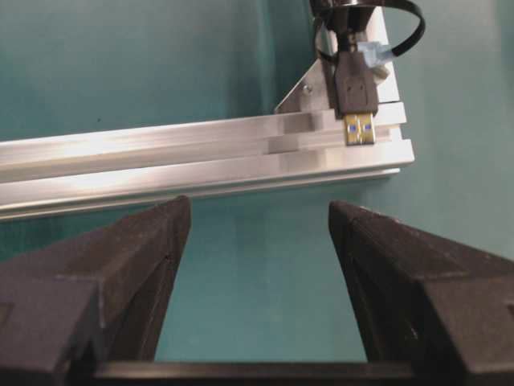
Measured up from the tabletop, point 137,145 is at 2.7 cm.
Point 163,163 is 2.3 cm above the tabletop.
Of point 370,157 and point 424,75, point 424,75 is lower.
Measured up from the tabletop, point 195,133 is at 2.8 cm.
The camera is 24.9 cm above the tabletop.
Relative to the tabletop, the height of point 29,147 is 2.7 cm.
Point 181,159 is 2.3 cm above the tabletop.
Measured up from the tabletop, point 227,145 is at 2.6 cm.
